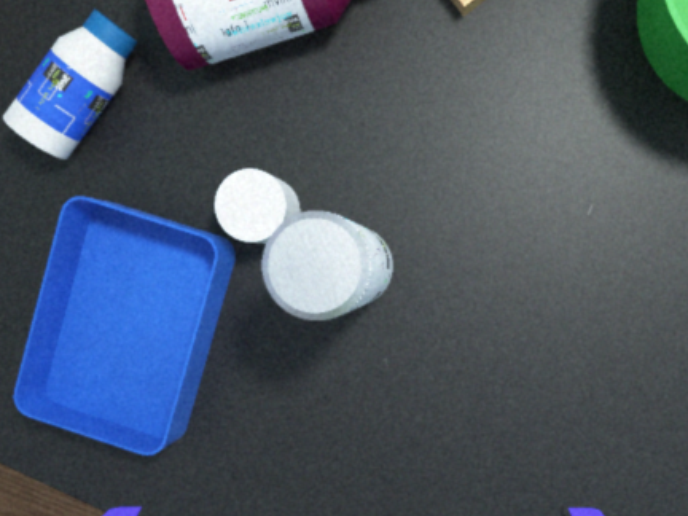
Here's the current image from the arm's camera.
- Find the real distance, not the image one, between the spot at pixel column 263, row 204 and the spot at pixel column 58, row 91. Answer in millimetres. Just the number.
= 144
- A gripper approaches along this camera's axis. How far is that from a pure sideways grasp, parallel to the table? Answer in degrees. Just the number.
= 81
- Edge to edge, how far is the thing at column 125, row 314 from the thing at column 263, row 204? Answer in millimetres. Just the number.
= 12
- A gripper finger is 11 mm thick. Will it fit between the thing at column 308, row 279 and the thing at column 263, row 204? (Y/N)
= Y
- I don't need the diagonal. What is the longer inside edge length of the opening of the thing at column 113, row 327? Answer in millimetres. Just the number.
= 144
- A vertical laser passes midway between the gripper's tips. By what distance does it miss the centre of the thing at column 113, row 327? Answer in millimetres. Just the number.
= 194
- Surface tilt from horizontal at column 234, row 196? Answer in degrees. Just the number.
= 0
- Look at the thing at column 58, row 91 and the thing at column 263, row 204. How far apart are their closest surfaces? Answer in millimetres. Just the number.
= 99
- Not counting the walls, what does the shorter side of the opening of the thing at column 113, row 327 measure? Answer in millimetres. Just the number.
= 102
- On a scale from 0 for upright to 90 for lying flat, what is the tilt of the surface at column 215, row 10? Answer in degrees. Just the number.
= 54
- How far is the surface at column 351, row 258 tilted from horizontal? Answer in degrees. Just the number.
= 1
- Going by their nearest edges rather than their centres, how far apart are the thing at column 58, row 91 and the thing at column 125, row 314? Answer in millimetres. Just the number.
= 30
